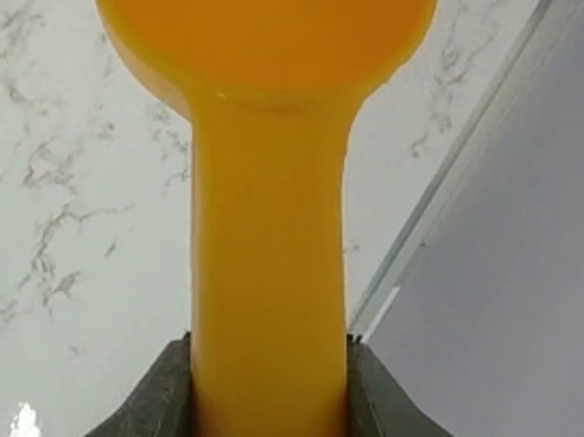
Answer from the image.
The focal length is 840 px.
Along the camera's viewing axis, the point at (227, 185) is 10.9cm out.
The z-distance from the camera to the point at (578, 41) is 36.6cm.
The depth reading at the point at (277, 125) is 11.0cm.
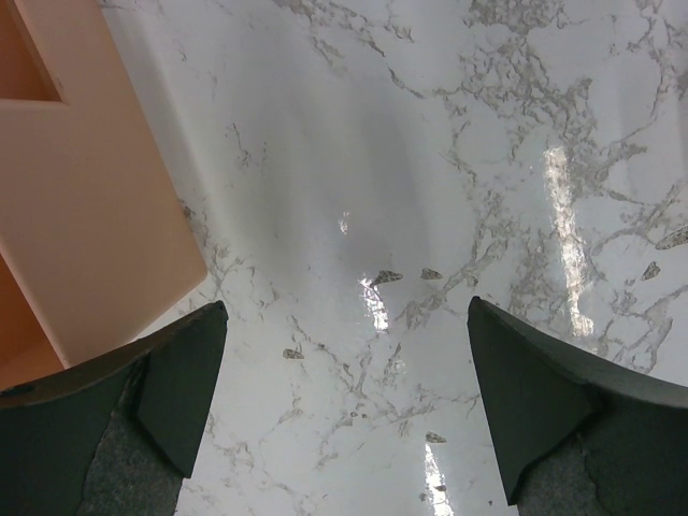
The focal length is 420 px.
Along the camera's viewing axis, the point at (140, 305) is 15.4cm out.
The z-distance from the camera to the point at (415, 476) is 22.8cm.
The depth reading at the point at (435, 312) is 19.6cm.
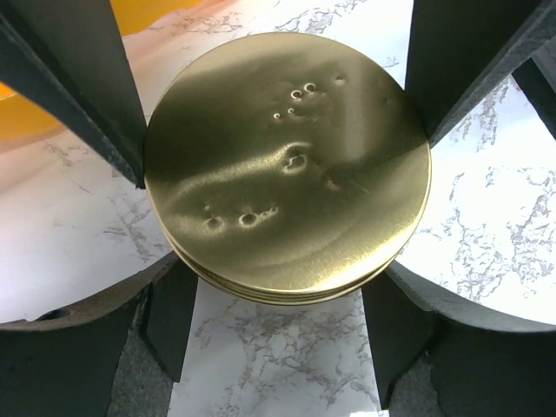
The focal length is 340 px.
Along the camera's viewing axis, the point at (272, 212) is 8.9cm out.
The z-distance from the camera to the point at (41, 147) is 16.3cm.
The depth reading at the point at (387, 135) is 9.6cm.
